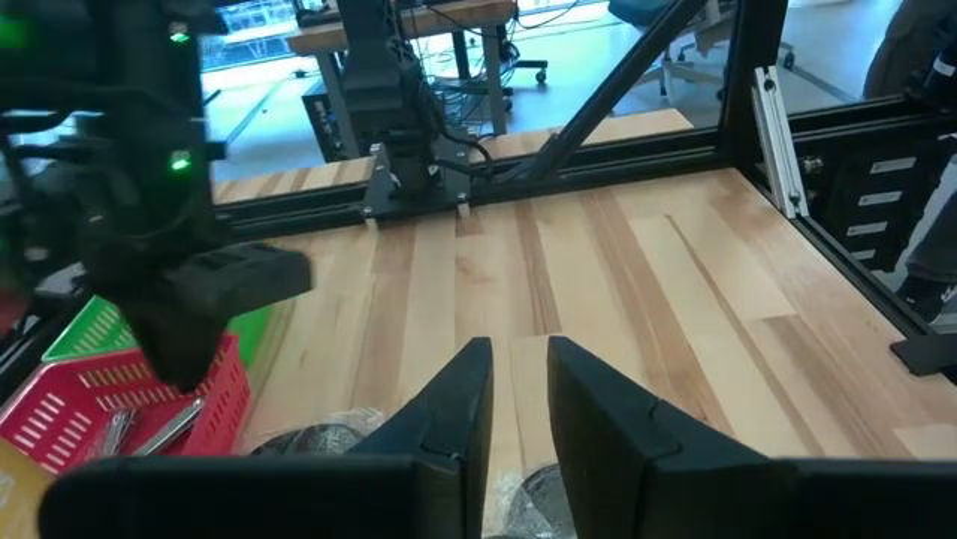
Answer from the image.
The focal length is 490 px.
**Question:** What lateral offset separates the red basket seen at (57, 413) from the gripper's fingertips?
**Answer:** 32.5 cm to the left or so.

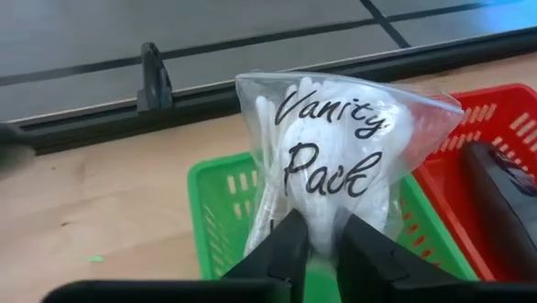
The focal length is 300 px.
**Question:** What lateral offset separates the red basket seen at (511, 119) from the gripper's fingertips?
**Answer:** 14.4 cm to the right or so.

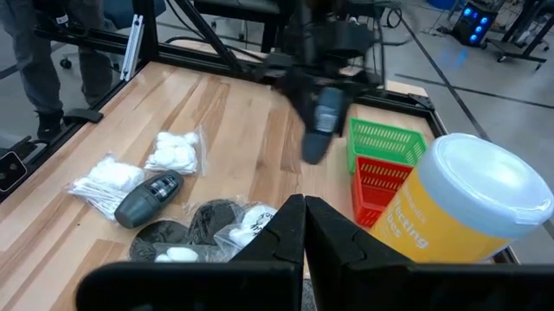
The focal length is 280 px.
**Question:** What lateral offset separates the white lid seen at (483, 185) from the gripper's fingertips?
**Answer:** 16.1 cm to the right or so.

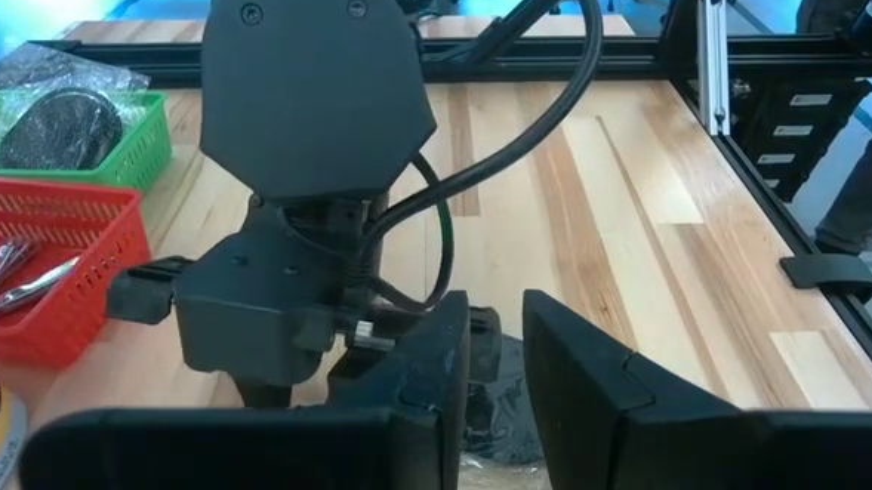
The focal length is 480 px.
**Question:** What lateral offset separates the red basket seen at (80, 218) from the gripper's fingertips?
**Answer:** 27.6 cm to the left or so.

